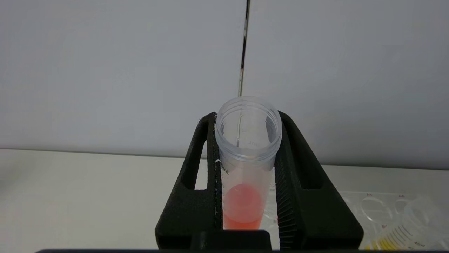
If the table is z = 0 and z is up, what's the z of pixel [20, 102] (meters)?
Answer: 0.091 m
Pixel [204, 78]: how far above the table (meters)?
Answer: 0.142 m
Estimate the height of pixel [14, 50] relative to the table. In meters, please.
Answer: 0.168 m
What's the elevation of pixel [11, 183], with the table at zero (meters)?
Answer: 0.000 m
